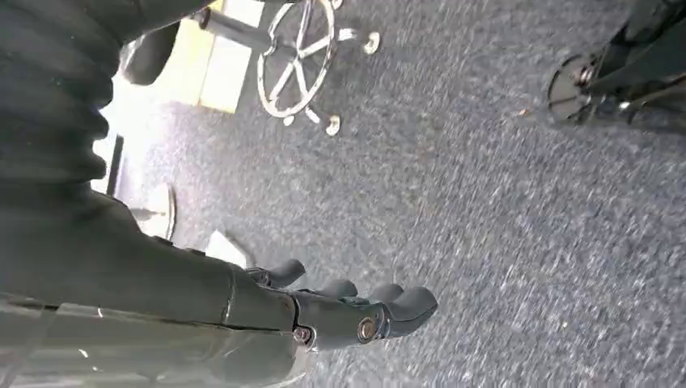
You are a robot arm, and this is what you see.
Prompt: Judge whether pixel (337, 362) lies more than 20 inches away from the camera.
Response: yes

